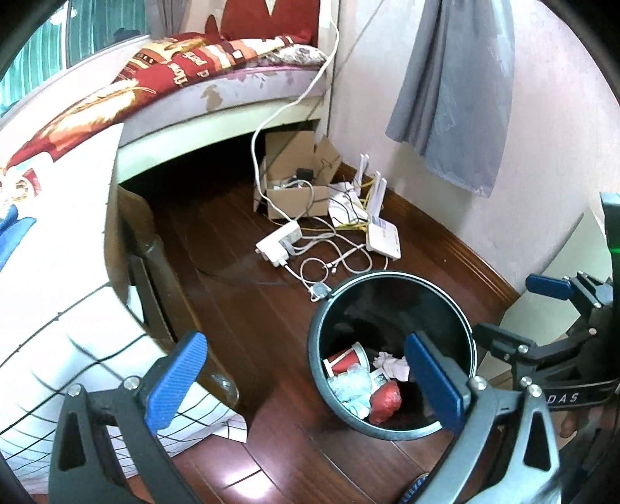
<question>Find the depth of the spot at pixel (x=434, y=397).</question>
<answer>73 mm.</answer>
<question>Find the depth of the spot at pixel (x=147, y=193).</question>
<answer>897 mm.</answer>
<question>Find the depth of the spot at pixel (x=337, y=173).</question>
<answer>947 mm.</answer>
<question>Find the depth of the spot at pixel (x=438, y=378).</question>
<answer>72 mm.</answer>
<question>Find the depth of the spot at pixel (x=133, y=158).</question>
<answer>467 mm.</answer>
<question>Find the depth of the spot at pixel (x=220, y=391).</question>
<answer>344 mm.</answer>
